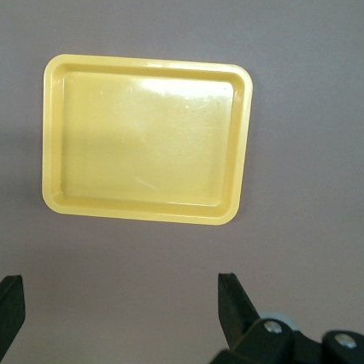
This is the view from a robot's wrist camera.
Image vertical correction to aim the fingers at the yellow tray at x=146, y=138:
Up.
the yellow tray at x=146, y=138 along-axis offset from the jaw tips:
16 in.
